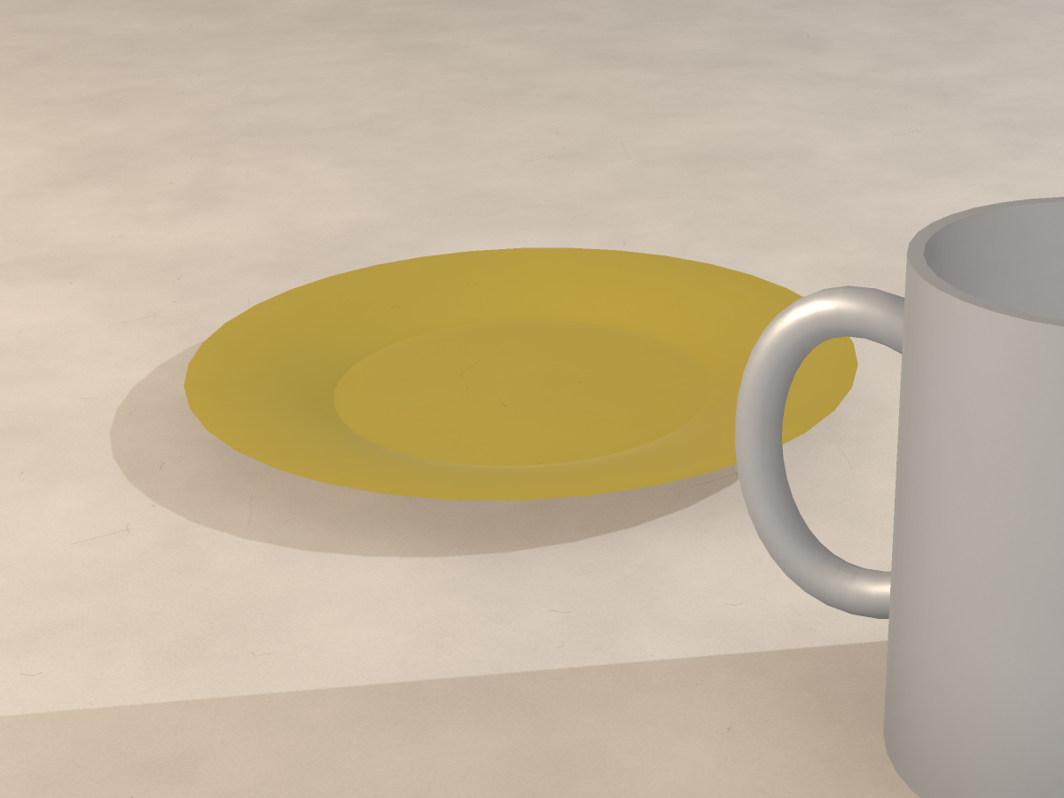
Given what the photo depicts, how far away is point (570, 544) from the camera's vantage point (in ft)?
1.522

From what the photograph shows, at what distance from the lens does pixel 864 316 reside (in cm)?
36.0

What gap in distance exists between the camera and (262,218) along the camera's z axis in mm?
723

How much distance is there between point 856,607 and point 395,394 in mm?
199

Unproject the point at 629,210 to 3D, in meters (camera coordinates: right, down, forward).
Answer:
(0.038, -0.073, 0.717)

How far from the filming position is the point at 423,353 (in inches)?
22.66

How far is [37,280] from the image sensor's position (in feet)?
2.177

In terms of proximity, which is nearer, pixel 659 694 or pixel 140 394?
pixel 659 694

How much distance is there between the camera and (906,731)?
1.189ft

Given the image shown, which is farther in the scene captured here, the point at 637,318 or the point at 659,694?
the point at 637,318

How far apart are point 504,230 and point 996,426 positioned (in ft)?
1.298

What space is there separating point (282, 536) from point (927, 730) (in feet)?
0.605

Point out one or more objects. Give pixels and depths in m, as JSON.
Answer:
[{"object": "plate", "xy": [504, 373], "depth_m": 0.558}]

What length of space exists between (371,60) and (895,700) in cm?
66.7

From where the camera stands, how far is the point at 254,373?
1.786 ft

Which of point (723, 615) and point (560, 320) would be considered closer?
point (723, 615)

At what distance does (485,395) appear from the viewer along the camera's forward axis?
1.783ft

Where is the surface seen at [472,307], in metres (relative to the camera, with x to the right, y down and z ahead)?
(-0.019, -0.030, 0.603)
